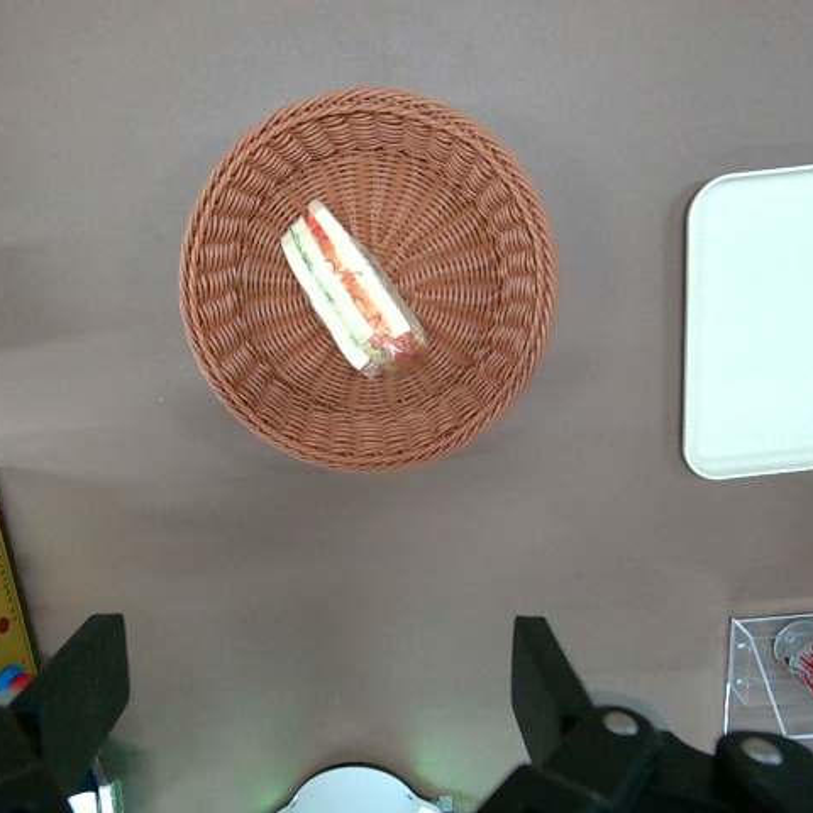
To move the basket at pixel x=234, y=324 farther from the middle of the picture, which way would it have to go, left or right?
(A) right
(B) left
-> B
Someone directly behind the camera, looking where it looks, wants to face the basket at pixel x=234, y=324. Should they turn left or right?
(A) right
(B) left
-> B
